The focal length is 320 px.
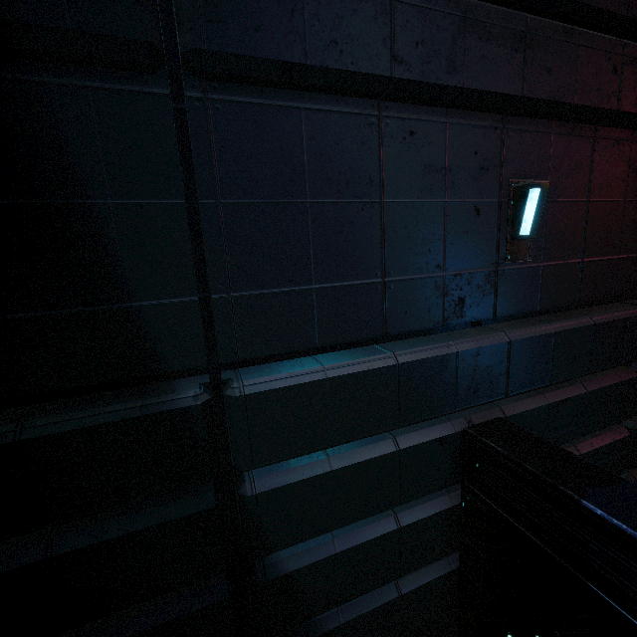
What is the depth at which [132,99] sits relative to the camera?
7.33 feet

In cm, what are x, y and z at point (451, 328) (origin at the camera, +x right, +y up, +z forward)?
(161, -13, 386)

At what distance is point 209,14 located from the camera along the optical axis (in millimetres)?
2133

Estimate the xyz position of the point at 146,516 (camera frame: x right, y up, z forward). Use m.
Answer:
(-1.39, -1.60, 2.58)

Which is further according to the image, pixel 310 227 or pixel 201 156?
pixel 310 227

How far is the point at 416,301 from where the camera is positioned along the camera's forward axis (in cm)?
336

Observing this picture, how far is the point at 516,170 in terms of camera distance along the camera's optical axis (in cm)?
354

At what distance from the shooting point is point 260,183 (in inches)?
103

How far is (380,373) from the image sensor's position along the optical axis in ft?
10.1

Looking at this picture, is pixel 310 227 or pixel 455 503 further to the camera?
pixel 455 503

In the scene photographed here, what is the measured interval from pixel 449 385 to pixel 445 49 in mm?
3150

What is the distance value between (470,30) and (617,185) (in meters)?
3.02

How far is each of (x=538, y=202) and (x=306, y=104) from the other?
9.21 feet

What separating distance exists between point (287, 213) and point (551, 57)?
3.16m

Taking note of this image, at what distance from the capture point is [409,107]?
297cm

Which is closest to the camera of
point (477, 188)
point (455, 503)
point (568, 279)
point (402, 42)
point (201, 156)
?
point (201, 156)

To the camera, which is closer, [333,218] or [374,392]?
[333,218]

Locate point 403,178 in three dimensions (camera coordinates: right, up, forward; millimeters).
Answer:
(821, 1349, 3072)

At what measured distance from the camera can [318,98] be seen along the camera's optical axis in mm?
2672

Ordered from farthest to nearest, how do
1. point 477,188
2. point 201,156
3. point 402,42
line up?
point 477,188
point 402,42
point 201,156

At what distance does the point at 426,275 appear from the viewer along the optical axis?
335 cm

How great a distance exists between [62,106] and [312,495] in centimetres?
361

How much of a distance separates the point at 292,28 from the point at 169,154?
1282mm
